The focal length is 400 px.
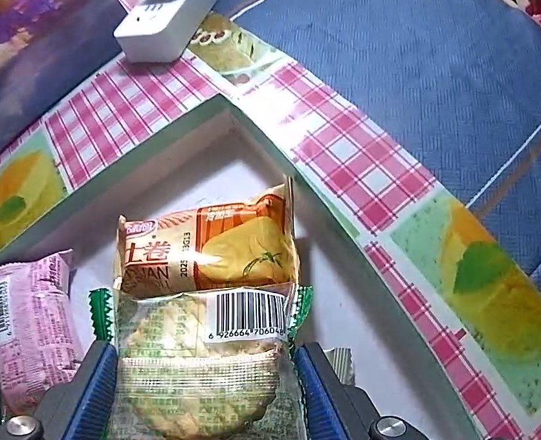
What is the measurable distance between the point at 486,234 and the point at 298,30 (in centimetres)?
18.4

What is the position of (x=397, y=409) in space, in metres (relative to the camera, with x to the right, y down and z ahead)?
(0.058, 0.080, 0.152)

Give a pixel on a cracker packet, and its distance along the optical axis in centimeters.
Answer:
(201,371), 10.2 centimeters

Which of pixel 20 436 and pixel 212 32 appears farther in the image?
pixel 212 32

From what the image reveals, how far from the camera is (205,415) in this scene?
0.097 meters

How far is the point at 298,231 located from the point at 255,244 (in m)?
0.042

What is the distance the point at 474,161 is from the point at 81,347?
235 millimetres

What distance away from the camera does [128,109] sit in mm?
267

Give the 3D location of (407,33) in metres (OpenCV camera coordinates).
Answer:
(0.098, -0.127, 0.240)

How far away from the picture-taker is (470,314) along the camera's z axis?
16.3cm

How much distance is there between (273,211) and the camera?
168mm

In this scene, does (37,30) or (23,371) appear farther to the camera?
(37,30)

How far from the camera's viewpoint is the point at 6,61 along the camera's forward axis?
0.252 m

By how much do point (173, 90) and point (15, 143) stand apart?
0.514 ft

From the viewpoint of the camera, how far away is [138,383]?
0.333ft

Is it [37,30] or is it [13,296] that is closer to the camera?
[13,296]

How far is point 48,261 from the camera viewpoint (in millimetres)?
195

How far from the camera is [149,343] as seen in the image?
0.106m
